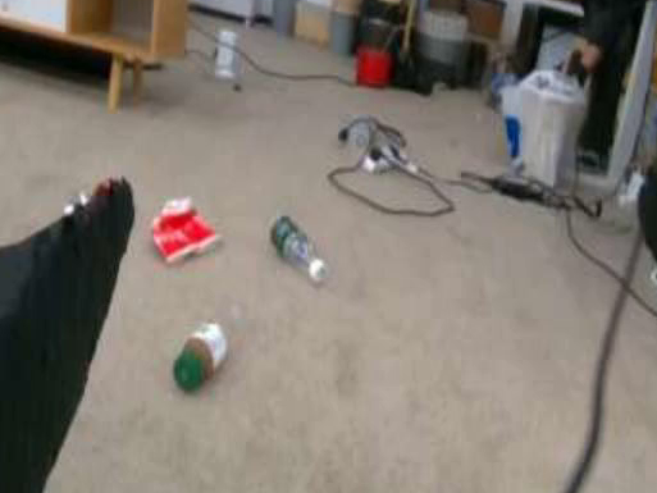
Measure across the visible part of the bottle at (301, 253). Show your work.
Actual size ≈ 14.5 cm
Edges: (274, 225), (325, 277)
Size in the image = √((325 - 274)² + (277 - 225)²) = 73 px
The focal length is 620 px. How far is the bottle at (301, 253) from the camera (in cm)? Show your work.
Depth = focal length · actual size / size in the image = 620 · 14.5 / 73 = 123.2 cm
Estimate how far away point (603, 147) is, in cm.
281.9
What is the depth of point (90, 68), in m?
2.44
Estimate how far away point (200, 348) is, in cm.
90.2
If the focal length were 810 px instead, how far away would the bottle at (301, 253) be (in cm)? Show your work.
Depth = focal length · actual size / size in the image = 810 · 14.5 / 73 = 160.9 cm
